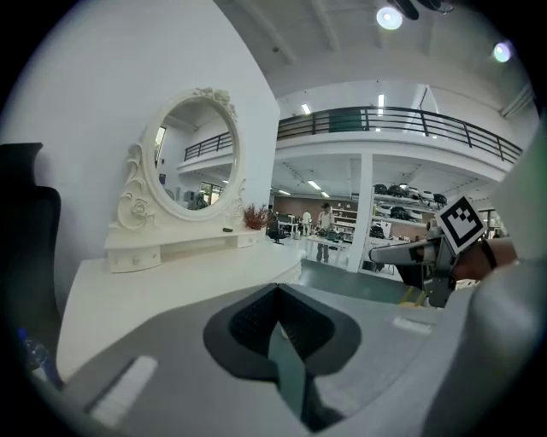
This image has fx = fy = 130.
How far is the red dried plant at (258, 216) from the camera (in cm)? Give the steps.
Physical size ≈ 16.2 cm
Endpoints: (244, 216), (267, 216)
Size in pixels = 267 − 244 = 23 px
Distance = focal length × physical size / size in pixels = 130 × 16.2 / 23 = 91.6 cm
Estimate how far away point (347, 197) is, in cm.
449.4
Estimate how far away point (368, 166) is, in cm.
199.8
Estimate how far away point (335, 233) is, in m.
2.68
